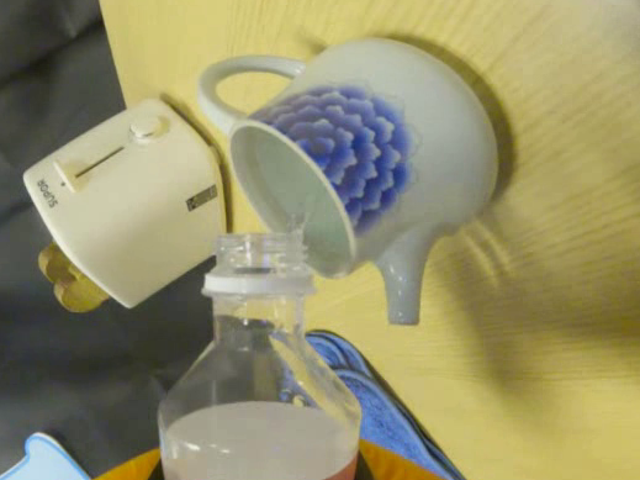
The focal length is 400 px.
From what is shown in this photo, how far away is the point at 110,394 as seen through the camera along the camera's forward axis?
434 millimetres

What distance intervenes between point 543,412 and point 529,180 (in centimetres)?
16.9

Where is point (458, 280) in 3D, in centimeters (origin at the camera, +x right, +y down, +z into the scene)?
(7.7, 2.4, 20.8)

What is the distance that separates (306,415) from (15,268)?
0.526m

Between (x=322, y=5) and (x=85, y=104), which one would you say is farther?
(x=85, y=104)

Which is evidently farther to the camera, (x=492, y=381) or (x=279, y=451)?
(x=492, y=381)

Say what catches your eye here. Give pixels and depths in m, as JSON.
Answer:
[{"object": "teapot", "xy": [376, 161], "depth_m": 0.107}]

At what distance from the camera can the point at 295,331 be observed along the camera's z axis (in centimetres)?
11.3

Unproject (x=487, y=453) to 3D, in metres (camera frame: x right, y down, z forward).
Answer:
(0.157, 0.201, 0.275)

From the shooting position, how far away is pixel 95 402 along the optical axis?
1.386ft

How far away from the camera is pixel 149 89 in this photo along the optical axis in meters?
0.359

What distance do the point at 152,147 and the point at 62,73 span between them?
0.266m

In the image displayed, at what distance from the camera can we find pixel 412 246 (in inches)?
4.78

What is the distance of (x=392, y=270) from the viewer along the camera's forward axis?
0.399 feet

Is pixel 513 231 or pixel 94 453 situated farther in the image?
pixel 94 453

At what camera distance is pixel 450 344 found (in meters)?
0.249

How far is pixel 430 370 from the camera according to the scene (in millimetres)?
289

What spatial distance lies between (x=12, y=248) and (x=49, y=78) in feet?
0.912
